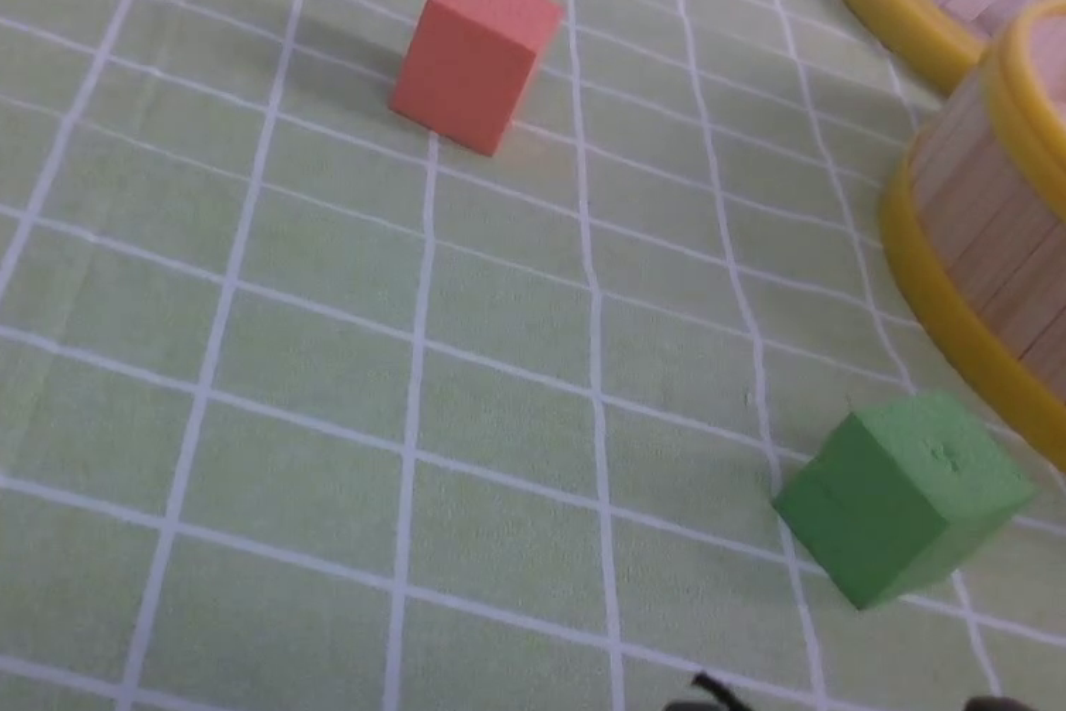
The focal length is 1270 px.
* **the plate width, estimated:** No plate visible.
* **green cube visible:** Yes.
